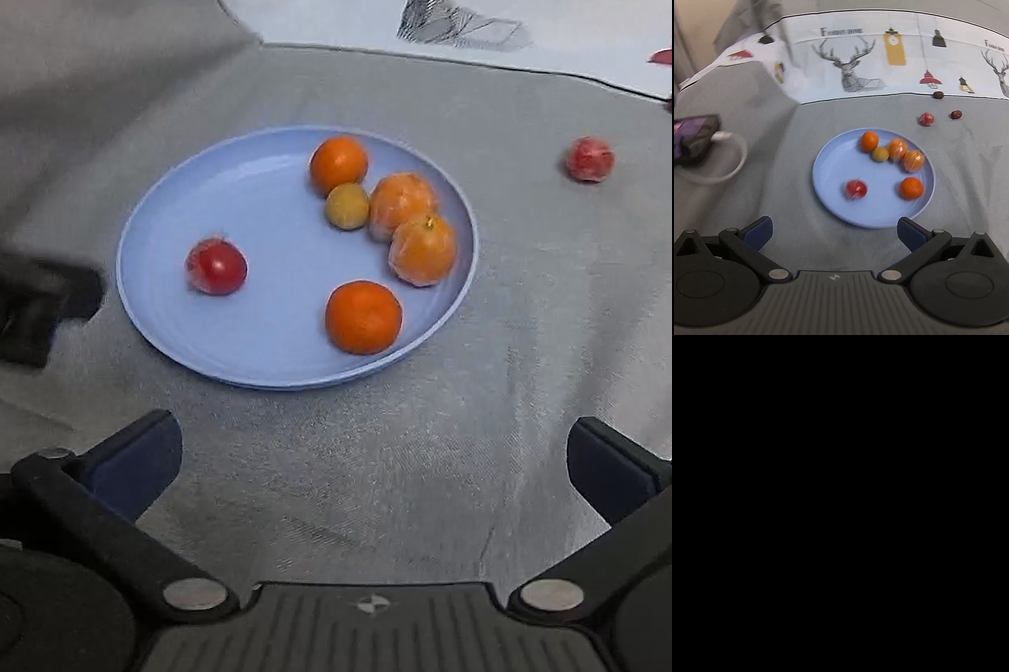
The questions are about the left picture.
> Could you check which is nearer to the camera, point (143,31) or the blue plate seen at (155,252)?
the blue plate seen at (155,252)
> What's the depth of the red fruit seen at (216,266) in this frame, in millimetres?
313 mm
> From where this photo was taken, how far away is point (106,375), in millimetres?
294 mm
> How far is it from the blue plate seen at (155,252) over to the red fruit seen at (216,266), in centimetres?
5.0 cm
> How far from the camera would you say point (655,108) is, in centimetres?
41.3 cm
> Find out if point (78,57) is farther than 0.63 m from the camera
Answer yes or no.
no
